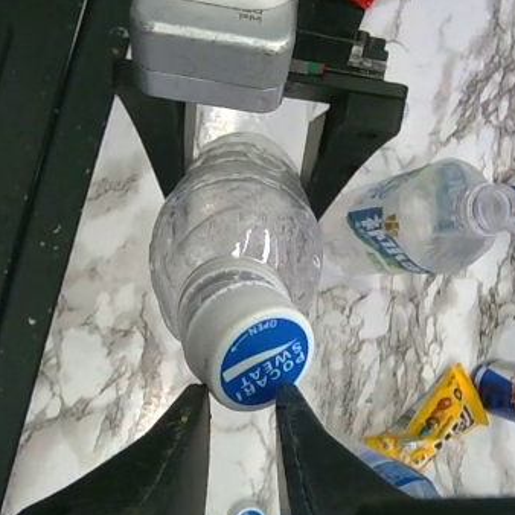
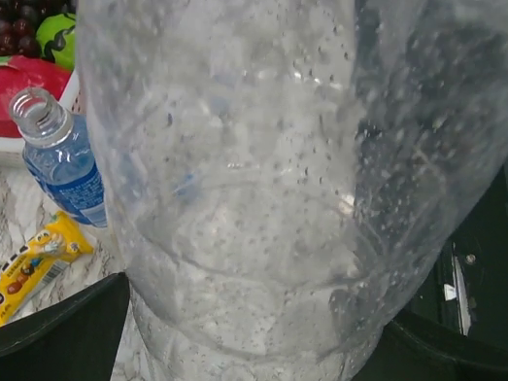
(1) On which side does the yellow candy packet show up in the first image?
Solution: right
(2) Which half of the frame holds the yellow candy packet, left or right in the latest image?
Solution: left
